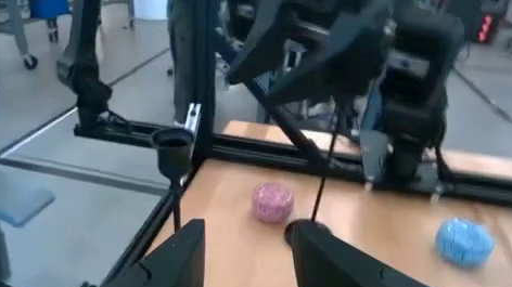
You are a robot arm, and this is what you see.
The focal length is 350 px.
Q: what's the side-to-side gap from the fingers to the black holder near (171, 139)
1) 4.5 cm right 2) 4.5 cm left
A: 2)
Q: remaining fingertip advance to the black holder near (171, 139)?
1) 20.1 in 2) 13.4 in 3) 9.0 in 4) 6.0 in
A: 4)
